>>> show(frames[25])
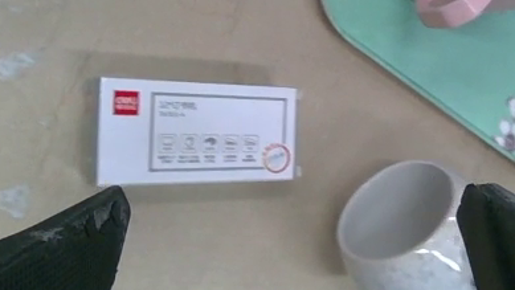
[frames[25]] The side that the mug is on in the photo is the right.
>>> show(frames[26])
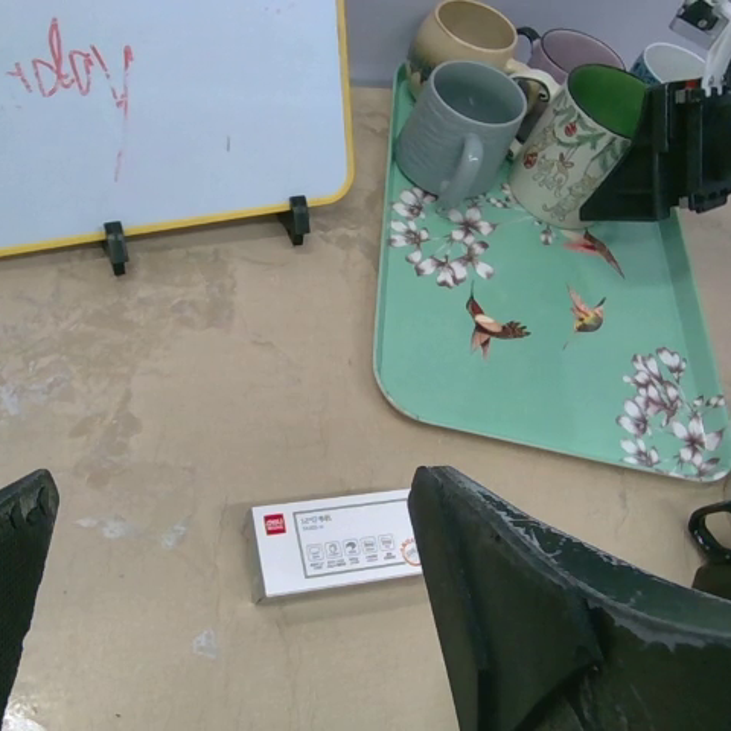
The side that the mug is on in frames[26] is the right.
